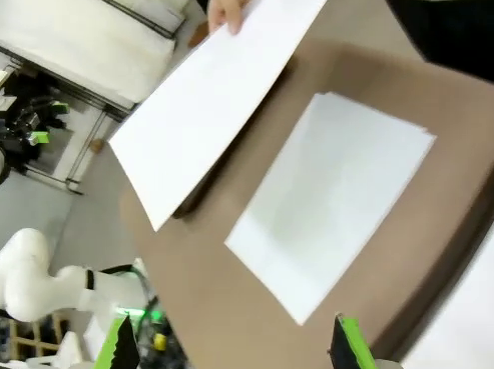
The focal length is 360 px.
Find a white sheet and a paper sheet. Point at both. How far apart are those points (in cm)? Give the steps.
White sheet: pixel (31, 12), depth ≈ 285.4 cm
Paper sheet: pixel (349, 157), depth ≈ 47.5 cm
Difference in the image plane ≈ 298.1 cm
Depth difference = 285.4 − 47.5 = 237.9 cm
Total distance = √(difference in the image plane² + depth difference²) = √(298.1² + 237.9²) = 381.4 cm
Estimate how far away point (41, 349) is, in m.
2.960
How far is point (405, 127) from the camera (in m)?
0.423
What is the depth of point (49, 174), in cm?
405.7
